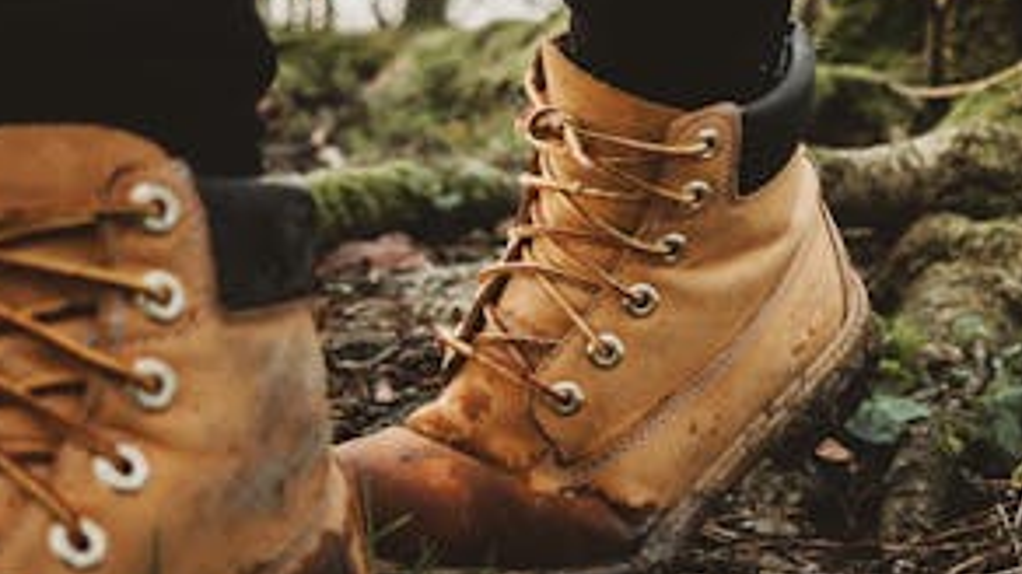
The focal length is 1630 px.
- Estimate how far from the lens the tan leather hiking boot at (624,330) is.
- approx. 62.5 cm
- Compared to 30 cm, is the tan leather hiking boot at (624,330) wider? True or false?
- false
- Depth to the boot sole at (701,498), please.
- approx. 63.8 cm
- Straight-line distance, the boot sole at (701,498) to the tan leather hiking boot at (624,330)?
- approx. 7.4 cm
